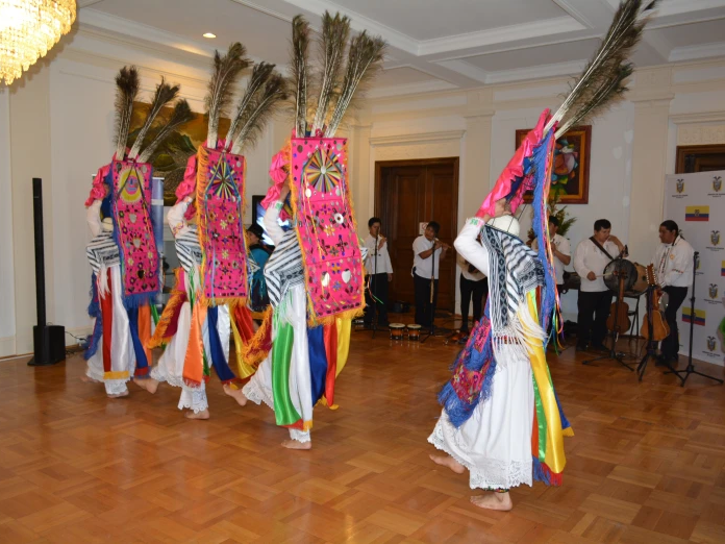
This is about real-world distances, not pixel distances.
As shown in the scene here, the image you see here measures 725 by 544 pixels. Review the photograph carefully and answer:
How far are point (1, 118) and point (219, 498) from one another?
490cm

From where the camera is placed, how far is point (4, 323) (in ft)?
20.7

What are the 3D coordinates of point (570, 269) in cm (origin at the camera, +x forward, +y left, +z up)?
(806, -269, 3)

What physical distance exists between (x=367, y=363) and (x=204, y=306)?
7.73 feet

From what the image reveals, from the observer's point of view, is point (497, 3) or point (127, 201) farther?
point (497, 3)

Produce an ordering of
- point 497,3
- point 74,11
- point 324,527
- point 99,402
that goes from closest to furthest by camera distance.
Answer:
point 324,527 < point 74,11 < point 99,402 < point 497,3

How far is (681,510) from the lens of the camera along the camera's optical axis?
10.6 feet

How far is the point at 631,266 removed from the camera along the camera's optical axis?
21.7 ft

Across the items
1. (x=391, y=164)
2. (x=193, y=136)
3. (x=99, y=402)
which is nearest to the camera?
(x=99, y=402)

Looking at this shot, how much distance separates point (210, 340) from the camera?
4.57 m

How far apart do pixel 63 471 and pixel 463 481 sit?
2.28 meters

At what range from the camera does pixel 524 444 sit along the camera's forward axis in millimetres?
3060

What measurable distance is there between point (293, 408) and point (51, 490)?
55.9 inches

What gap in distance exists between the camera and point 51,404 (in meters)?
4.76

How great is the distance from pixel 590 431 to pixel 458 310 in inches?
203

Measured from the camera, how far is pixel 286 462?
148 inches

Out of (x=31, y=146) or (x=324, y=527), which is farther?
(x=31, y=146)

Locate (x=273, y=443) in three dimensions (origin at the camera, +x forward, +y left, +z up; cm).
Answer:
(405, 58, -112)

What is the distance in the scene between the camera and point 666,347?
257 inches

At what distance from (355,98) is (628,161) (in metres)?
5.46

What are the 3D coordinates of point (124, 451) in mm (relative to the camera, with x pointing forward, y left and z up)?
(3849, 1479, -1117)

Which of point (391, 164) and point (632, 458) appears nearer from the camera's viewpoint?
point (632, 458)

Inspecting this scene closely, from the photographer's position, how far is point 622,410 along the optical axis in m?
4.94
